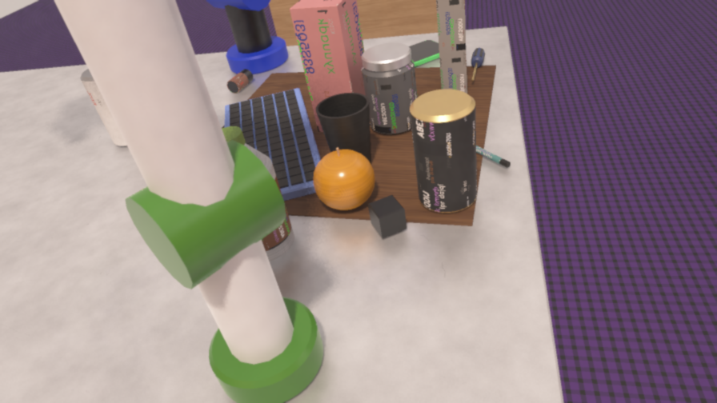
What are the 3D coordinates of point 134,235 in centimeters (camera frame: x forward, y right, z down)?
(62.2, -27.8, 4.2)

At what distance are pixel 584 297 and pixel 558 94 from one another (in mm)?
1121

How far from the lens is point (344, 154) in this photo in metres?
0.565

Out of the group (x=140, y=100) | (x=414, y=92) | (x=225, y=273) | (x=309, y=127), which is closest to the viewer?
(x=140, y=100)

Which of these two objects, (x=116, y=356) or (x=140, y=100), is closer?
(x=140, y=100)

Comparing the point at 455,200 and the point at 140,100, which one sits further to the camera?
the point at 455,200

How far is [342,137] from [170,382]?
1.058ft

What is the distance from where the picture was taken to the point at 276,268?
0.535 m

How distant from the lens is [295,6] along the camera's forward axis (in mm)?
646

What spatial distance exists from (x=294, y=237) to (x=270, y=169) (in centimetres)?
9.8

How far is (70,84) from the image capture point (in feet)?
3.635

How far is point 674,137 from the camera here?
1.755 m

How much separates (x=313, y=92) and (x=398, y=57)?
136 millimetres

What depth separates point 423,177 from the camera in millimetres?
541

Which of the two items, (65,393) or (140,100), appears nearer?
(140,100)

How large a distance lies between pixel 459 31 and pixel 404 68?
0.310 feet

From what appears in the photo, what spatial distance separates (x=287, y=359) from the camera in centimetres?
39.8

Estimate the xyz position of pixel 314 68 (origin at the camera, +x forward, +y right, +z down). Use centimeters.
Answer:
(68.7, -6.1, -18.2)

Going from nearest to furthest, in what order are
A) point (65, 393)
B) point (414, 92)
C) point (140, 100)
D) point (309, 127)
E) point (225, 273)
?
point (140, 100), point (225, 273), point (65, 393), point (414, 92), point (309, 127)

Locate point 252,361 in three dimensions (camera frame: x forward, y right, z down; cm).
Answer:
(39.8, -8.4, 12.7)

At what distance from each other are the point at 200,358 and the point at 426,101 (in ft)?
1.080

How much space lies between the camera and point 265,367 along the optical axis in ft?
1.297

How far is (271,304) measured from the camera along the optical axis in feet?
1.242
